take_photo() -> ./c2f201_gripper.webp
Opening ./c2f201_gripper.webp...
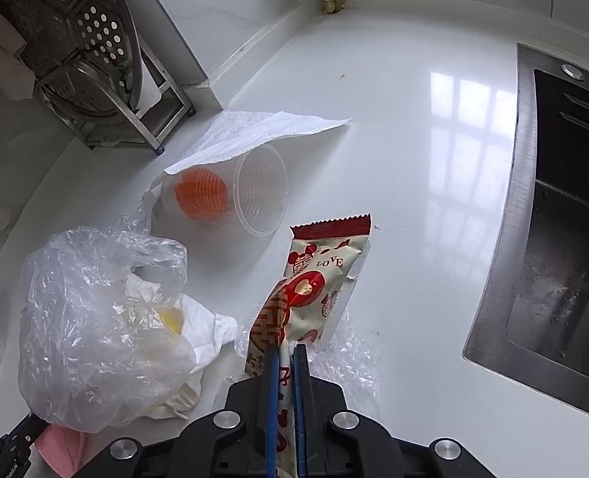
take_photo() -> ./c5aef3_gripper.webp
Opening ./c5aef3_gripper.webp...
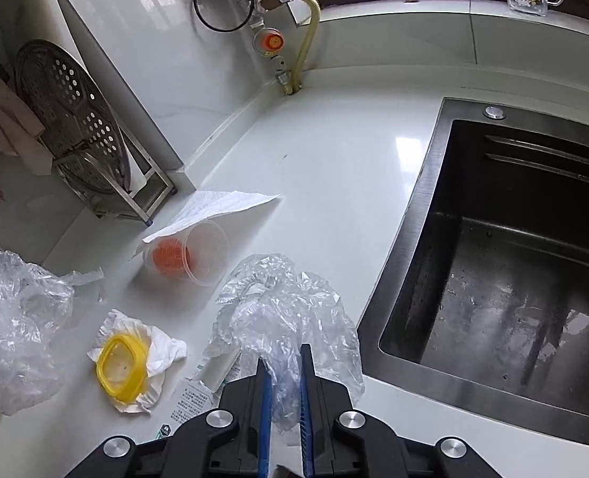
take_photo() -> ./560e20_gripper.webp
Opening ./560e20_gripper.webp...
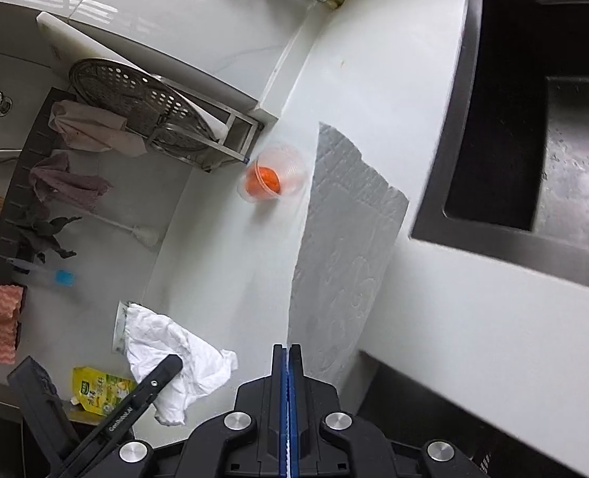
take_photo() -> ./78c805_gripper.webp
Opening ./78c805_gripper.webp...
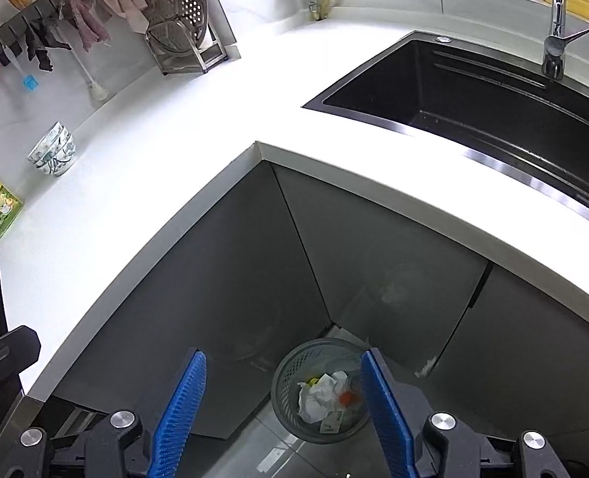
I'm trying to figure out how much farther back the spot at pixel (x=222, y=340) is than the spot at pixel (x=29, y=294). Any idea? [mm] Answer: 213 mm
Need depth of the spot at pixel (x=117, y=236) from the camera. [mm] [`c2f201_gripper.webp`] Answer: 190 mm
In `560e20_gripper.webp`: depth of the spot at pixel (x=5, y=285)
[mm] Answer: 465 mm
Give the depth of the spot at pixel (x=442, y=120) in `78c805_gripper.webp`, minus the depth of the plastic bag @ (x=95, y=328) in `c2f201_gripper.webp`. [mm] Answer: 559 mm
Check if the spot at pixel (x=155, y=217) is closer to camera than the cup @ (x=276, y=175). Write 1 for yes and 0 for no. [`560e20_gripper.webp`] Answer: 0
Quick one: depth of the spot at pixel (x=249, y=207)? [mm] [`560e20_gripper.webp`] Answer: 477 mm
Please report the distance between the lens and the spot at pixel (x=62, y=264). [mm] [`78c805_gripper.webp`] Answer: 416 mm
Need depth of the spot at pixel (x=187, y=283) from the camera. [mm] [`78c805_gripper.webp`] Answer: 474 mm
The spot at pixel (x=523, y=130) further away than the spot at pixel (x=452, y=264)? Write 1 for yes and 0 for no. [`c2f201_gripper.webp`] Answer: 1
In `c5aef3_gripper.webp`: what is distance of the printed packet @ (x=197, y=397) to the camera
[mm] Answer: 266 mm
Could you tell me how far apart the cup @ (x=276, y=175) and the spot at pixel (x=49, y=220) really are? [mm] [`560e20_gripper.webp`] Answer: 493 mm
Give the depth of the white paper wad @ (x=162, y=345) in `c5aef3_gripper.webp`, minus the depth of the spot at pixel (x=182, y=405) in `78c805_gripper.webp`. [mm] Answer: 213 mm
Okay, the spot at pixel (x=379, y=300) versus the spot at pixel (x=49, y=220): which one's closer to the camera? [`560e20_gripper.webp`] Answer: The spot at pixel (x=379, y=300)
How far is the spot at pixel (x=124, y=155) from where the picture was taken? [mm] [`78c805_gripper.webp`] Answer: 561 mm
